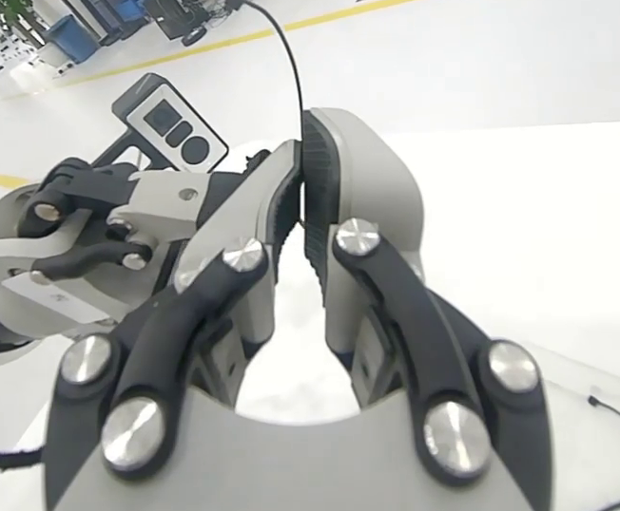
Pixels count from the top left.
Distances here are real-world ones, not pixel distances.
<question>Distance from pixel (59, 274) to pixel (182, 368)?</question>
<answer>0.108 m</answer>
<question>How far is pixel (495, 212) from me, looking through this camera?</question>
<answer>0.363 m</answer>
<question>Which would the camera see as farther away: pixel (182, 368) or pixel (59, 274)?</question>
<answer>pixel (59, 274)</answer>
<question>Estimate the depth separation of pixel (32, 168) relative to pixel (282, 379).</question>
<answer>2.745 m</answer>
